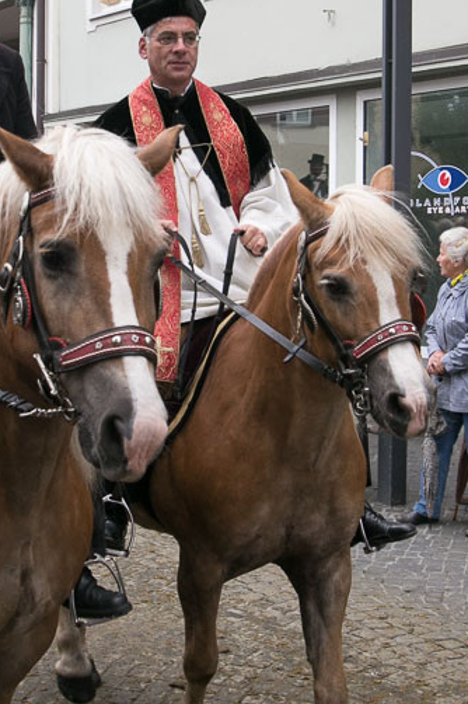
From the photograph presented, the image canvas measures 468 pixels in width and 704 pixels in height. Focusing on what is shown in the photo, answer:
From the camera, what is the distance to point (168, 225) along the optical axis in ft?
8.85

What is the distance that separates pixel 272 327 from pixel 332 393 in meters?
0.30

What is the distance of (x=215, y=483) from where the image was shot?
379 cm

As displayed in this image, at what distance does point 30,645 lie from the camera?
10.3ft

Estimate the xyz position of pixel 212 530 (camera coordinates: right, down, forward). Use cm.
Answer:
(-7, 56, 383)

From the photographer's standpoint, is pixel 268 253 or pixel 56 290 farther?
pixel 268 253

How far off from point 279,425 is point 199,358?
0.60m

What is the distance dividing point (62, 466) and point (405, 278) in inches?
45.1

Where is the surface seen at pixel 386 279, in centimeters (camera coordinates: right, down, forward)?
(44, -21, 342)

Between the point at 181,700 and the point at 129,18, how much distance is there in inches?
480

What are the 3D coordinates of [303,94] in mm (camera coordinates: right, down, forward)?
(765, -2825, 12833)

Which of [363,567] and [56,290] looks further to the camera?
[363,567]

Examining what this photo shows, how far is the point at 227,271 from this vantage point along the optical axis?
4.45 m

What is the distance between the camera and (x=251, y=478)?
3.72 meters

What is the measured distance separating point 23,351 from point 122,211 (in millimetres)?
411

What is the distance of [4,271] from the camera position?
261 centimetres

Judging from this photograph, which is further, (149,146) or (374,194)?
(374,194)

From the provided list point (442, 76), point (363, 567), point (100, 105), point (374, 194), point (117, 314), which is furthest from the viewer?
point (100, 105)

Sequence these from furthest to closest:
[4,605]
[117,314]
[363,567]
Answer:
[363,567] > [4,605] > [117,314]

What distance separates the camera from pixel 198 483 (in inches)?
152

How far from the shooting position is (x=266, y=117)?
44.1 ft

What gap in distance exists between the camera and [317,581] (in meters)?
3.84

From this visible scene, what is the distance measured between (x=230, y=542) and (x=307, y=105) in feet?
31.8
